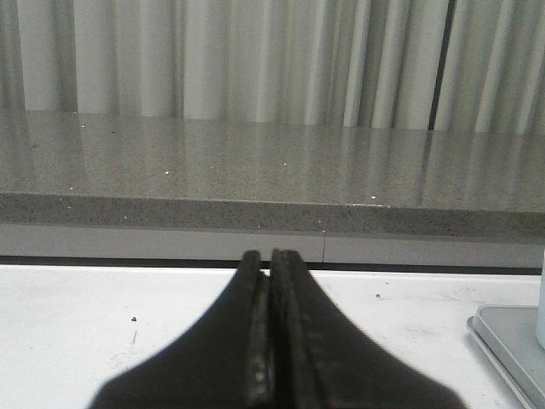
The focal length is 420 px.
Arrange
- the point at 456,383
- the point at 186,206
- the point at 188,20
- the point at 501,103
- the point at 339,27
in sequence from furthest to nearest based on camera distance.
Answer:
the point at 501,103, the point at 339,27, the point at 188,20, the point at 186,206, the point at 456,383

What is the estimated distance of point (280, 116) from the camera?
1163mm

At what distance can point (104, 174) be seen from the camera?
602 millimetres

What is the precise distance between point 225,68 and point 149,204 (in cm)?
68.3

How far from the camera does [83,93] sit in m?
1.069

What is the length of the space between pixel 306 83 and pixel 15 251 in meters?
0.800

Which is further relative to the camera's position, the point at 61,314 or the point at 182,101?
the point at 182,101

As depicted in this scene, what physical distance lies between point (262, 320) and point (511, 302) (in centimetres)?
52.4

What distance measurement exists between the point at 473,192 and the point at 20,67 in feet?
3.548

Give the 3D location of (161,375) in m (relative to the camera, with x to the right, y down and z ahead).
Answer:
(-0.016, 0.027, 0.060)

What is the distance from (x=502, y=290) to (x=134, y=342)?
0.444 metres

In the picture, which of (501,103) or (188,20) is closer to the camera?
(188,20)

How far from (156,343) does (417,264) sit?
35.8cm

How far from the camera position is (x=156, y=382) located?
58mm

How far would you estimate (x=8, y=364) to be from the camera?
1.203 ft

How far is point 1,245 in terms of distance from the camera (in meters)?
0.533

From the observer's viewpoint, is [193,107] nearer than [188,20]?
No

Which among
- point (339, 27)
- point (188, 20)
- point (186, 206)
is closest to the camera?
point (186, 206)

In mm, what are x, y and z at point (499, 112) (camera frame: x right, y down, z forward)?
(636, -204, 1184)

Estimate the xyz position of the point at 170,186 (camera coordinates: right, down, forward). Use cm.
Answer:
(-13.9, 0.1, 56.7)

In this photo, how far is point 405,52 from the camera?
113.1cm

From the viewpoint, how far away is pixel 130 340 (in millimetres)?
406

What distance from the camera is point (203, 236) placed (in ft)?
1.779
